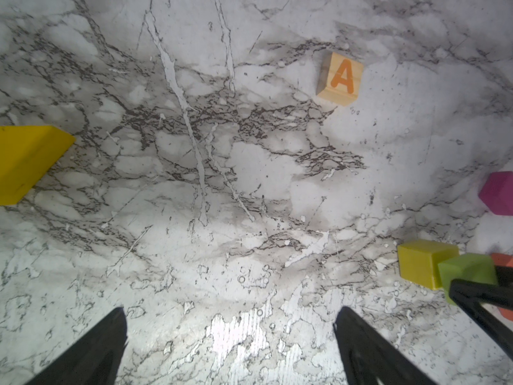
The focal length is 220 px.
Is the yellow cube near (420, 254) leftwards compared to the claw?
No

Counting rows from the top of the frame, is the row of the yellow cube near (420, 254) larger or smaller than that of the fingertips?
Smaller

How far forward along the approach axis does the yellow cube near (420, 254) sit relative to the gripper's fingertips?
Approximately 7.9 centimetres

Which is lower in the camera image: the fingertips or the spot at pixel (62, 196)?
The fingertips

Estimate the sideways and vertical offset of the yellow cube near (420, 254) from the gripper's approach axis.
16.3 centimetres right / 3.4 centimetres down

